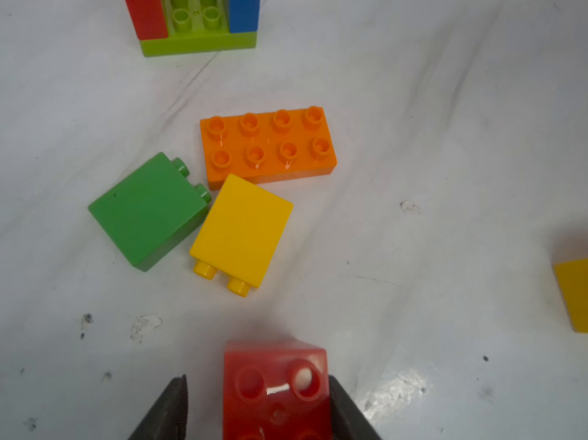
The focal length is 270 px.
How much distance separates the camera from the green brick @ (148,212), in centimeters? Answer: From where the picture was taken, the green brick @ (148,212) is about 11 cm away.
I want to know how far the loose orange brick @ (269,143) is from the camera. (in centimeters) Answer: In camera coordinates, the loose orange brick @ (269,143) has a depth of 13 cm.
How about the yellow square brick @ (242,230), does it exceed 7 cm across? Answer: No.
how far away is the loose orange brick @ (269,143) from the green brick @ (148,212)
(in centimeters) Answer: The green brick @ (148,212) and the loose orange brick @ (269,143) sit about 6 cm from each other.
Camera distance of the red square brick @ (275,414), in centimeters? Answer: The red square brick @ (275,414) appears at a camera distance of 8 cm.
